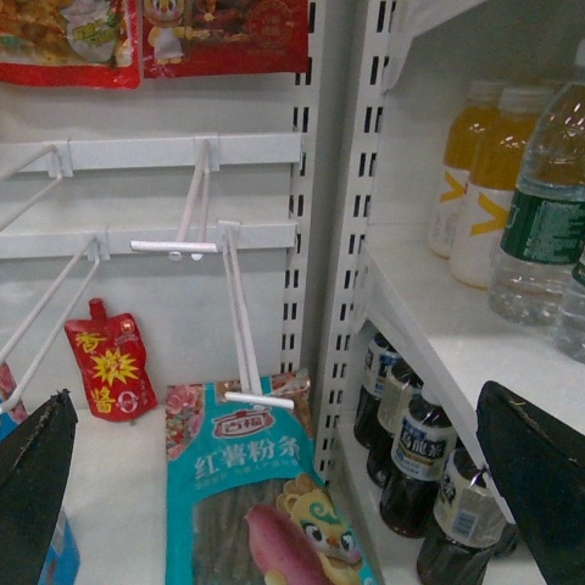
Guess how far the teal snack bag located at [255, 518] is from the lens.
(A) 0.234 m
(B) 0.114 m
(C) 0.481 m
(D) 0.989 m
(C) 0.481 m
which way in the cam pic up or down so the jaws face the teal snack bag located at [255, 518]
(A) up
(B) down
(B) down
